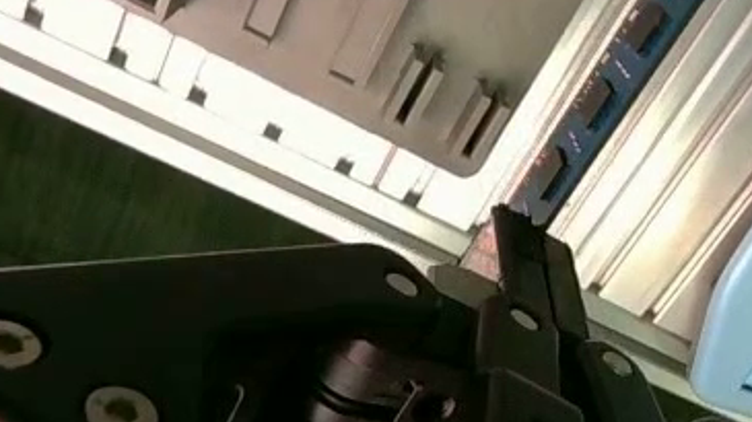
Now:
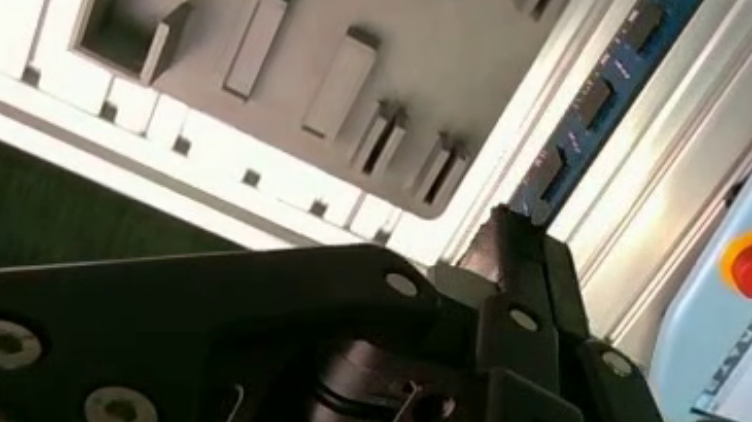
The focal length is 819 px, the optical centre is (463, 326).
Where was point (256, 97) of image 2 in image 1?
[280, 38]
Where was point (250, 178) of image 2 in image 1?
[271, 131]
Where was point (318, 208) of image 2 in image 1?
[343, 166]
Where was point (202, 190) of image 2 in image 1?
[219, 144]
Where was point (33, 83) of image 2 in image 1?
[36, 24]
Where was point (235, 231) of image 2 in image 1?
[254, 190]
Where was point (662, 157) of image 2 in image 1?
[717, 109]
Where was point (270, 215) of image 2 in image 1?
[292, 172]
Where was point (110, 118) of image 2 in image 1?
[119, 63]
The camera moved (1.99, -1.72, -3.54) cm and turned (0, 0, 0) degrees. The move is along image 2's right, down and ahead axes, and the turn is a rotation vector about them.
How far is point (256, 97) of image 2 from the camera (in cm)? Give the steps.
Match in image 1: (280, 38)
Lens distortion: small
Corrected for the turn = (280, 38) rotated by (0, 0, 0) degrees = (280, 38)
Disparity in y = 38 − 97 = -59 px
Pixels from centre = 38 − 326 = -288 px
Depth = (focal length × move down − pixels from centre × move ahead) / disparity = (819 × (-1.72) − (-288) × (-3.54)) / (-59) = (-1408.68 − 1019.52) / (-59) = -2428.2 / (-59) = 41.2 cm
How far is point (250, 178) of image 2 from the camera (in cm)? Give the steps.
Match in image 1: (271, 131)
Lens distortion: small
Corrected for the turn = (271, 131) rotated by (0, 0, 0) degrees = (271, 131)
Disparity in y = 131 − 178 = -47 px
Pixels from centre = 131 − 326 = -195 px
Depth = (focal length × move down − pixels from centre × move ahead) / disparity = (819 × (-1.72) − (-195) × (-3.54)) / (-47) = (-1408.68 − 690.3) / (-47) = -2098.98 / (-47) = 44.7 cm
